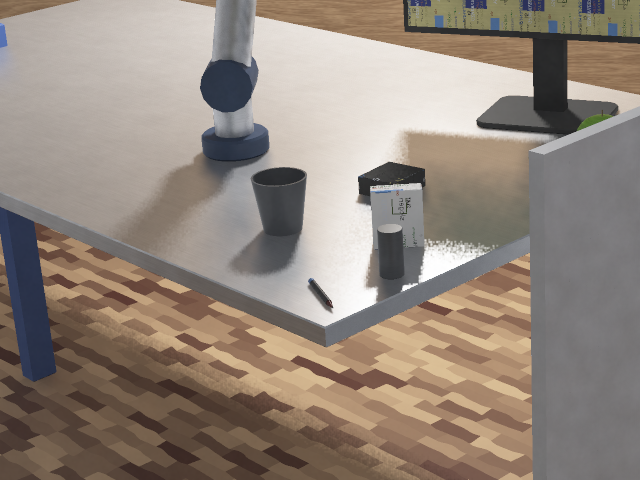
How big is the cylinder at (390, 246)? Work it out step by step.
Actual span ≈ 7.3 cm
Edges: (389, 224), (392, 278)
Span in the image = √((392 − 389)² + (278 − 224)²) = 54 px
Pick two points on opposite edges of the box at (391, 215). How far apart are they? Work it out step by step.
Actual span ≈ 7.0 cm
Edges: (372, 217), (422, 214)
Span in the image = √((422 − 372)² + (217 − 214)²) = 50 px
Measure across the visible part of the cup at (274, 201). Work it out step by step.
Actual span ≈ 7.0 cm
Edges: (256, 201), (304, 201)
Span in the image = 304 − 256 = 48 px
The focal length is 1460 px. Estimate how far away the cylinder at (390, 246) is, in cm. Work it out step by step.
Depth = focal length × actual span ÷ span in the image = 1460 × 7.3 ÷ 54 = 197.4 cm
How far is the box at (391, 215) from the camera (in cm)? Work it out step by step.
Depth = focal length × actual span ÷ span in the image = 1460 × 7.0 ÷ 50 = 204.4 cm
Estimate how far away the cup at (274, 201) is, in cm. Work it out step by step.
Depth = focal length × actual span ÷ span in the image = 1460 × 7.0 ÷ 48 = 212.9 cm
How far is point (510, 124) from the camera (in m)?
2.525
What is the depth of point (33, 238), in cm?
349.8
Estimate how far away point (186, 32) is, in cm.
333.1
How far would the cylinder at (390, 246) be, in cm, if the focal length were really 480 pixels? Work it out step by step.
Depth = focal length × actual span ÷ span in the image = 480 × 7.3 ÷ 54 = 64.9 cm
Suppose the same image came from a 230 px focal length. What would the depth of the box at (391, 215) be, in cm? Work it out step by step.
Depth = focal length × actual span ÷ span in the image = 230 × 7.0 ÷ 50 = 32.2 cm
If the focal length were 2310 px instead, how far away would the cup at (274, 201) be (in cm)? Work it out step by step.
Depth = focal length × actual span ÷ span in the image = 2310 × 7.0 ÷ 48 = 336.9 cm
